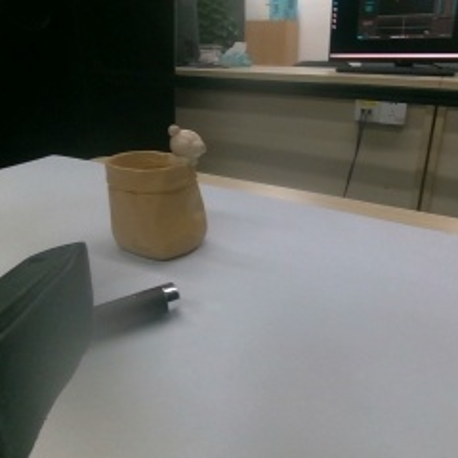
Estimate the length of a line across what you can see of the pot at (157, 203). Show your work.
Real size: about 7.6 cm
Edges: (110, 195), (201, 192)
Size in pixels = sqrt((201 - 110)^2 + (195 - 192)^2) = 91 px
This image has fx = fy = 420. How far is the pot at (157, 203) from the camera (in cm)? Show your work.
Distance = focal length * real size / size in pixels = 420 * 7.6 / 91 = 35.1 cm
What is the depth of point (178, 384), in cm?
22.3
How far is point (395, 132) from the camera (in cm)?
143.7
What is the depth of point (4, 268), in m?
0.34
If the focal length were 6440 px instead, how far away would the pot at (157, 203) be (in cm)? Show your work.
Distance = focal length * real size / size in pixels = 6440 * 7.6 / 91 = 537.8 cm
